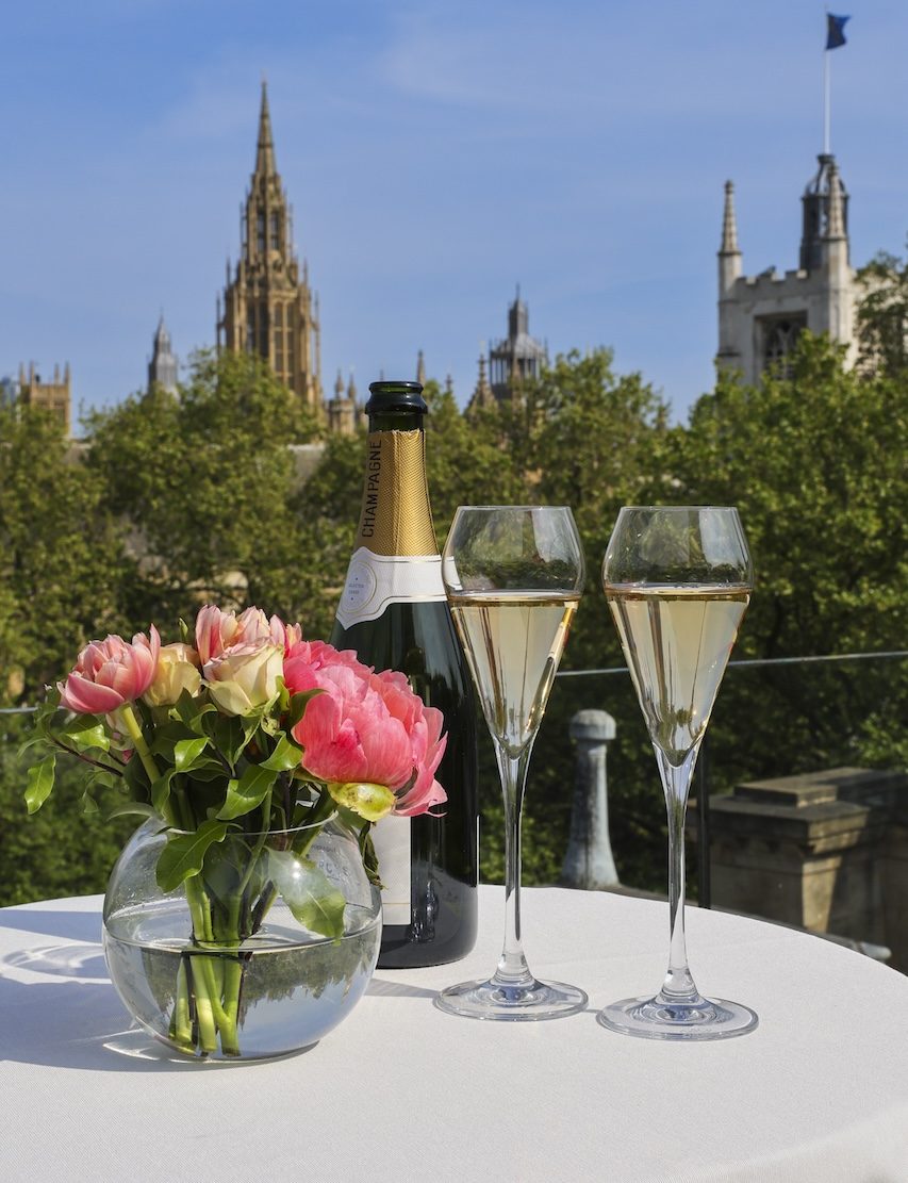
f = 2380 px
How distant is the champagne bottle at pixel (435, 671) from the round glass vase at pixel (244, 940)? 0.337 m.
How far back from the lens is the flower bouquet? 1.039 m.
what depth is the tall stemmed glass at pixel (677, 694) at 1.132 m.
